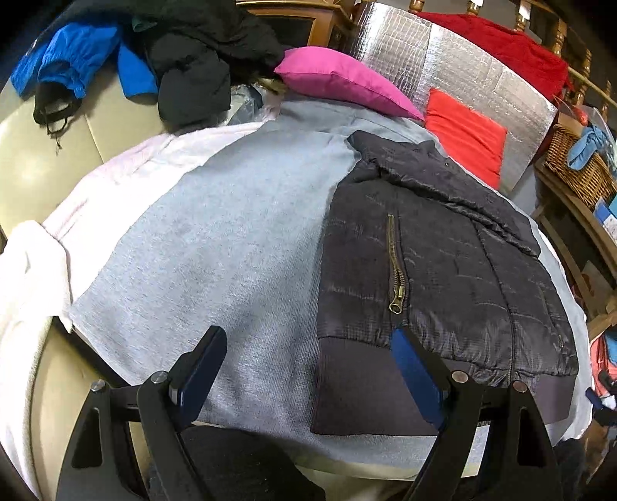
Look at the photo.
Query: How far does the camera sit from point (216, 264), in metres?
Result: 0.210 m
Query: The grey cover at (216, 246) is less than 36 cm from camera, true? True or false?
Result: true
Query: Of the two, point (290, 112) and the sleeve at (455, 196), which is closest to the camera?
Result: the sleeve at (455, 196)
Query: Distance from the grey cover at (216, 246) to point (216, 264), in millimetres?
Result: 23 mm
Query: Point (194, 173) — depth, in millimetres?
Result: 300 mm
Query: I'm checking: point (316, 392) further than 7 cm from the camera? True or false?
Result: true
